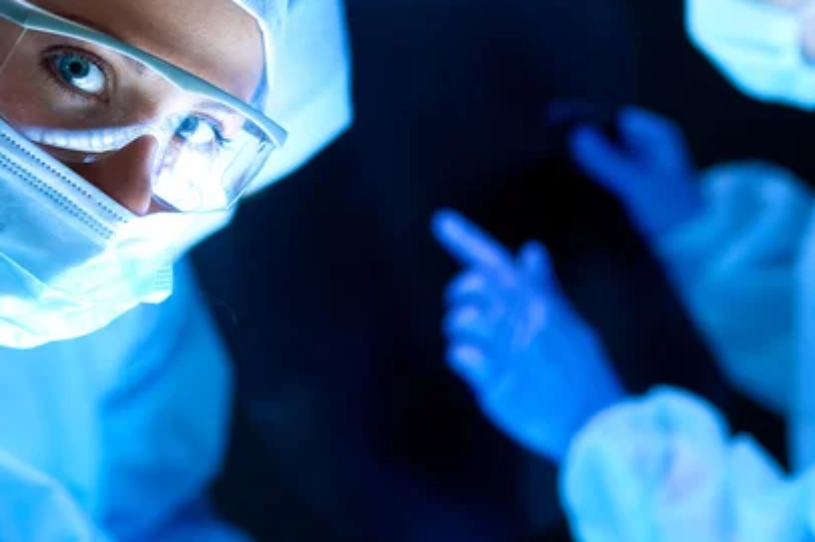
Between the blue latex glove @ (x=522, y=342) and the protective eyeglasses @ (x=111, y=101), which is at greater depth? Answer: the blue latex glove
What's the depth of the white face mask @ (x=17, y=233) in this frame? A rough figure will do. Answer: about 0.76 metres
